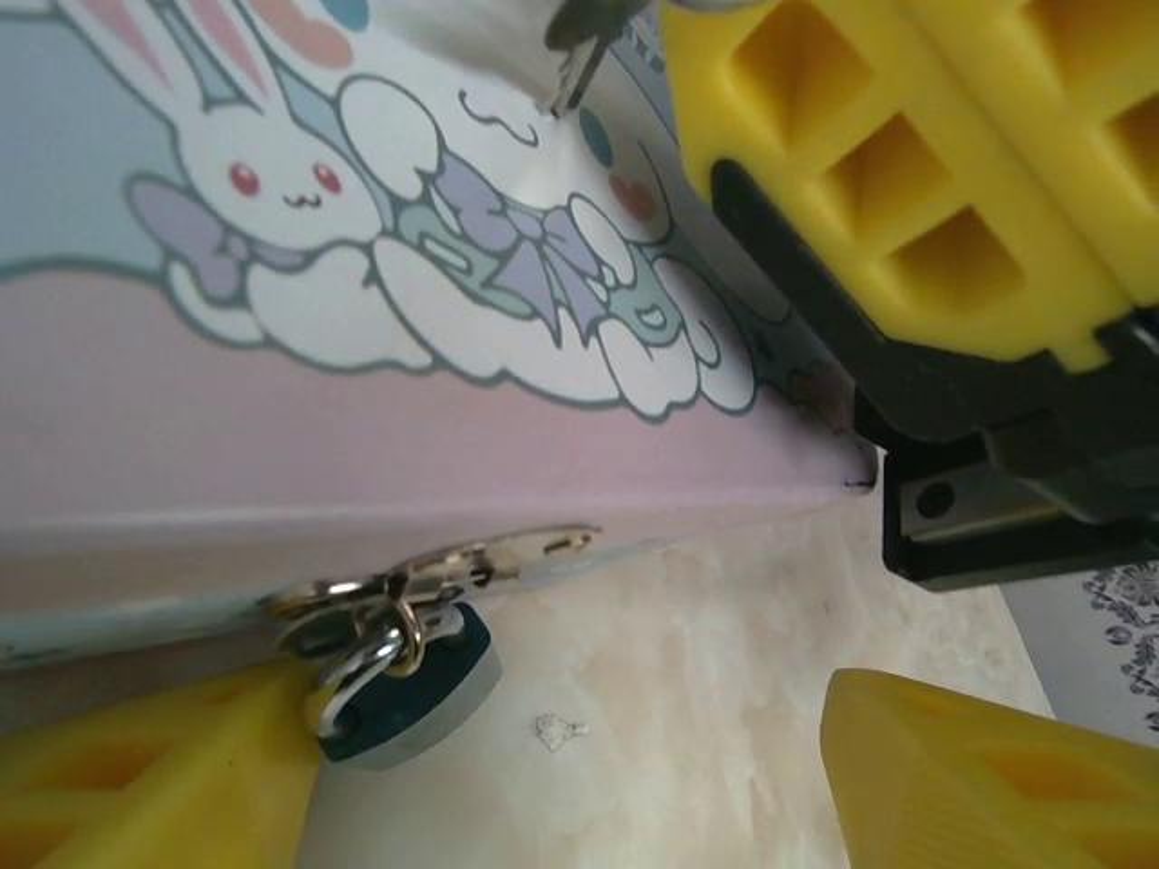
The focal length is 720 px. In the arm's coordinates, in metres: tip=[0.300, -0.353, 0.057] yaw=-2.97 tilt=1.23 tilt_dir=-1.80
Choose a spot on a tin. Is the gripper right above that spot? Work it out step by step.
Tin: at (270, 424)
Spot straight below the gripper: (378, 743)
Error right in the picture ≈ -0.059 m
Error up in the picture ≈ -0.001 m
Picture right, in the arm's axes = (cos(yaw), sin(yaw)) = (cos(-2.97), sin(-2.97)) = (-0.985, -0.171)
Picture up, in the arm's axes = (-sin(yaw), cos(yaw)) = (0.171, -0.985)
Move = error right × picture right + error up × picture up = -0.059 × (-0.985, -0.171) + (-0.001) × (0.171, -0.985) = (0.058, 0.011) m
Target = tip + move = (0.300, -0.353) + (0.058, 0.011) = (0.358, -0.342) m
Distance to move = √(0.058² + 0.011²) = 0.059 m
Lined up (within 0.02 m)? 0.059 ≥ 0.02, so no
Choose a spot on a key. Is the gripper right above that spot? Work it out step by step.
Key: at (576, 66)
Spot straight below the gripper: (378, 743)
Error right in the picture ≈ -0.042 m, ignoring height (the point only appears right of the landing spot because of the viewpoint)
Error up in the picture ≈ 0.051 m
Picture right, in the arm's axes = (cos(yaw), sin(yaw)) = (cos(-2.97), sin(-2.97)) = (-0.985, -0.171)
Picture up, in the arm's axes = (-sin(yaw), cos(yaw)) = (0.171, -0.985)
Move = error right × picture right + error up × picture up = -0.042 × (-0.985, -0.171) + 0.051 × (0.171, -0.985) = (0.050, -0.043) m
Target = tip + move = (0.300, -0.353) + (0.050, -0.043) = (0.350, -0.396) m
Distance to move = √(0.050² + (-0.043)²) = 0.066 m
Lined up (within 0.02 m)? 0.066 ≥ 0.02, so no
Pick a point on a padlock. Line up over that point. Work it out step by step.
Padlock: at (411, 685)
Spot straight below the gripper: (378, 743)
Error right in the picture ≈ -0.017 m, ignoring height (the point only appears right of the landing spot because of the viewpoint)
Error up in the picture ≈ 0.000 m
Picture right, in the arm's axes = (cos(yaw), sin(yaw)) = (cos(-2.97), sin(-2.97)) = (-0.985, -0.171)
Picture up, in the arm's axes = (-sin(yaw), cos(yaw)) = (0.171, -0.985)
Move = error right × picture right + error up × picture up = -0.017 × (-0.985, -0.171) + 0.000 × (0.171, -0.985) = (0.017, 0.003) m
Target = tip + move = (0.300, -0.353) + (0.017, 0.003) = (0.317, -0.350) m
Distance to move = √(0.017² + 0.003²) = 0.017 m
Lined up before moving (within 0.02 m)? 0.017 < 0.02, so yes
